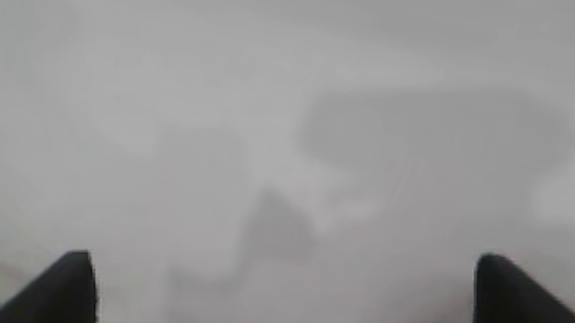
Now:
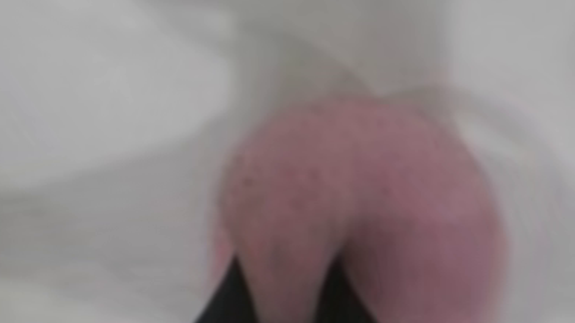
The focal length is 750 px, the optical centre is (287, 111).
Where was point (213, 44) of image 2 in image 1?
[368, 273]
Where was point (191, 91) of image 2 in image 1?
[353, 307]
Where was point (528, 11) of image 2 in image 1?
out of view
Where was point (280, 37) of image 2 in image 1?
[415, 268]
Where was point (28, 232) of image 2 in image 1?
out of view
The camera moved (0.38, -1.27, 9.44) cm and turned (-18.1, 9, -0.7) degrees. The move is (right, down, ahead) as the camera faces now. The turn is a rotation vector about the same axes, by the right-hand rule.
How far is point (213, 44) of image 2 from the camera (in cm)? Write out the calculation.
Match in image 1: (368, 273)
Lens distortion: small
Corrected for the turn = (368, 273) rotated by (18.1, -9, 0.7) degrees = (248, 33)
Parallax in x = 248 − 213 = 35 px
Pixels from centre = 248 − 287 = -39 px
Depth = (focal length × move right − pixels from centre × move ahead) / parallax = (750 × 0.38 − (-39) × 9.44) / 35 = (285 − (-368.16)) / 35 = 653.16 / 35 = 18.7 cm
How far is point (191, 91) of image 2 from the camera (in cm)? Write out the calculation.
Match in image 1: (353, 307)
Lens distortion: small
Corrected for the turn = (353, 307) rotated by (18.1, -9, 0.7) degrees = (233, 65)
Parallax in x = 233 − 191 = 42 px
Pixels from centre = 233 − 287 = -54 px
Depth = (focal length × move right − pixels from centre × move ahead) / parallax = (750 × 0.38 − (-54) × 9.44) / 42 = (285 − (-509.76)) / 42 = 794.76 / 42 = 18.9 cm
